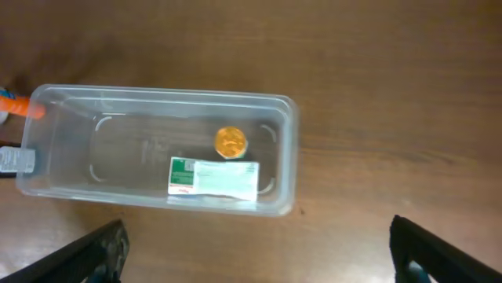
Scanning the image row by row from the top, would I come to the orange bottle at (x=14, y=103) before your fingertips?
yes
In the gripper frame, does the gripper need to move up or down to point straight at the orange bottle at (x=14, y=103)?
down
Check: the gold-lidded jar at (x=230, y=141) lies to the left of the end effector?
yes
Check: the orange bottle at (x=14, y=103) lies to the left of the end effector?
yes
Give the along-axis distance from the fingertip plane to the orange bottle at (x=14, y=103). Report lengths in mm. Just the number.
276
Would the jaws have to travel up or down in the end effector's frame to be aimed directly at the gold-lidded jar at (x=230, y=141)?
down
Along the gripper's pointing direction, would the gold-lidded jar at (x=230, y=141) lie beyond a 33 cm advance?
no
